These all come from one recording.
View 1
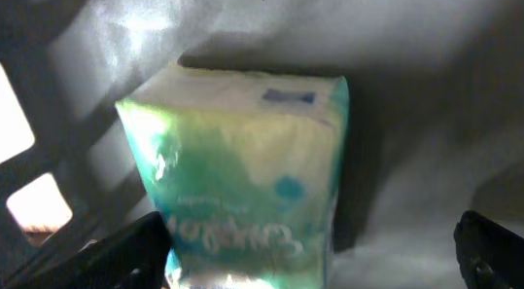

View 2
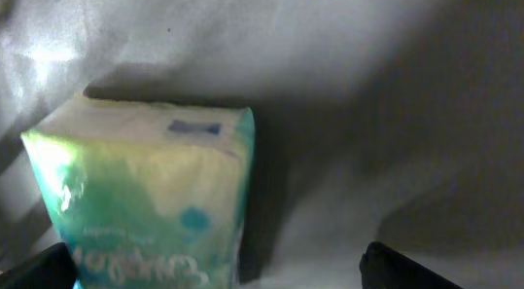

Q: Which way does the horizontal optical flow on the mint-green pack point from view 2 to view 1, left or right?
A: Right
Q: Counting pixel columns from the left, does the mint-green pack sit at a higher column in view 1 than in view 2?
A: Yes
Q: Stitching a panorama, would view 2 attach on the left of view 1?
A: No
